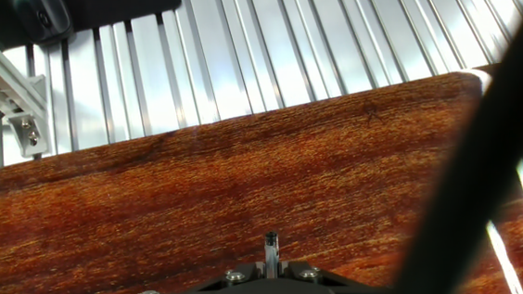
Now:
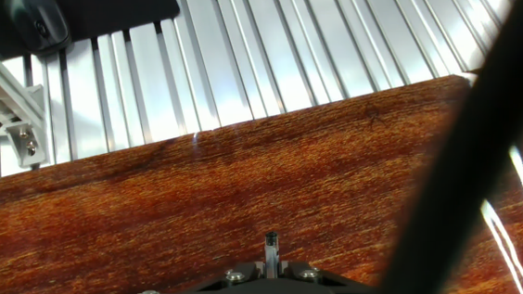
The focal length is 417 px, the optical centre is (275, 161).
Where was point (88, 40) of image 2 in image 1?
[90, 30]
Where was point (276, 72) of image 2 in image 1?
[275, 65]
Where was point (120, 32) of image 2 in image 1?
[121, 23]
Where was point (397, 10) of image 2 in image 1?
[399, 5]
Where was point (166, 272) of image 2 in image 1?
[164, 262]
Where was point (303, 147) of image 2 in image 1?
[301, 143]
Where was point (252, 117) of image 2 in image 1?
[251, 110]
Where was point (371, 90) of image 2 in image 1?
[369, 86]
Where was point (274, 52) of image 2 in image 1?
[274, 46]
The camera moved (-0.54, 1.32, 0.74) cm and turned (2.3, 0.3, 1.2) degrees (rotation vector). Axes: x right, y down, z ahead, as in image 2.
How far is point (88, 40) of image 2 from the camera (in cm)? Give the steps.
In image 1: (90, 30)
Lens distortion: small
Without the rotation = (90, 30) rotated by (-2.3, -0.3, -1.2) degrees = (87, 52)
Parallax in y = 52 - 40 = 12 px
Pixels from centre = 52 - 161 = -109 px
Depth = (focal length * move down - pixels from centre * move ahead) / parallax = (417 * 1.32 - (-109) * 0.74) / 12 = (550.44 - (-80.66)) / 12 = 631.1 / 12 = 52.6 cm
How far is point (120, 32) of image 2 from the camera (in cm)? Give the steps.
In image 1: (121, 23)
Lens distortion: small
Without the rotation = (121, 23) rotated by (-2.3, -0.3, -1.2) degrees = (118, 44)
Parallax in y = 44 - 32 = 12 px
Pixels from centre = 44 - 161 = -117 px
Depth = (focal length * move down - pixels from centre * move ahead) / parallax = (417 * 1.32 - (-117) * 0.74) / 12 = (550.44 - (-86.58)) / 12 = 637.02 / 12 = 53.1 cm
